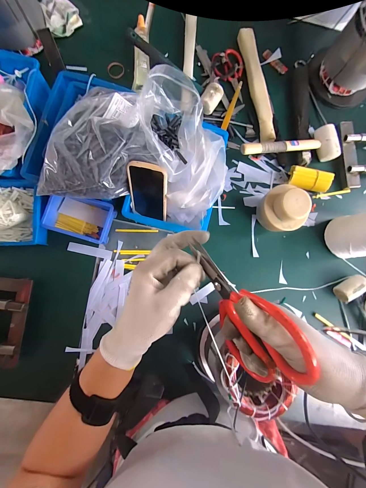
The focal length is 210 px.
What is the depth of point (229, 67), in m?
0.616
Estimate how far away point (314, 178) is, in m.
0.577
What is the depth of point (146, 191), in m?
0.465
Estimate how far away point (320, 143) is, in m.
0.560
